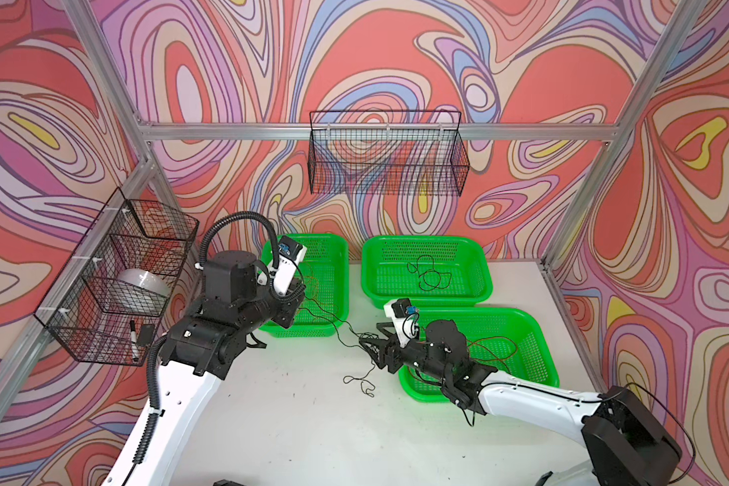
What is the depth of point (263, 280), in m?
0.609
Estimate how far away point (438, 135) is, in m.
0.921
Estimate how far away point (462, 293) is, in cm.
116.0
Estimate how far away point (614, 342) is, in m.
0.962
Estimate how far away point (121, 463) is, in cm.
39.1
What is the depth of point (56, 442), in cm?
67.1
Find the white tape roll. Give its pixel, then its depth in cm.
(136, 287), 70.6 cm
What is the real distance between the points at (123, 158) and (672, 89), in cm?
126.9
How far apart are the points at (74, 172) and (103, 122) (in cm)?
17.2
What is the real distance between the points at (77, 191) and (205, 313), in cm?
47.8
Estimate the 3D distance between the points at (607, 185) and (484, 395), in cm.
78.6
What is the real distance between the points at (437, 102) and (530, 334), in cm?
64.1
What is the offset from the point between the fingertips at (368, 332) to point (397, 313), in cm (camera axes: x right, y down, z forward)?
5.2, -4.6, -10.0
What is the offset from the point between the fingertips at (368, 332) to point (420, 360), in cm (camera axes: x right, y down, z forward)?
9.8, 4.5, -9.7
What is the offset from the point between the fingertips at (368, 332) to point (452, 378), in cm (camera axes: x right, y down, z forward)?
14.4, 6.6, -15.9
